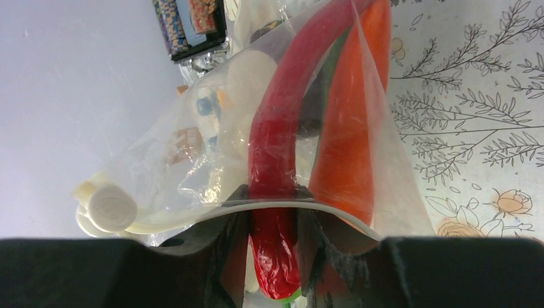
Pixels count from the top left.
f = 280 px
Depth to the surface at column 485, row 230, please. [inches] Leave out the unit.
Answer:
7.9
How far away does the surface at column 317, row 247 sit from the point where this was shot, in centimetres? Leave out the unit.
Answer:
6.7
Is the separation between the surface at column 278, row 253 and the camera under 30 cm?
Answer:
yes
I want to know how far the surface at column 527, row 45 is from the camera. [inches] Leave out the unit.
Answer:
5.8
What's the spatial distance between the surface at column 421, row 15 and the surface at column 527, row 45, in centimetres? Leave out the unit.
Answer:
6.3
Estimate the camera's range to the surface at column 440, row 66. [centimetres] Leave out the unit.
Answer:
18.8
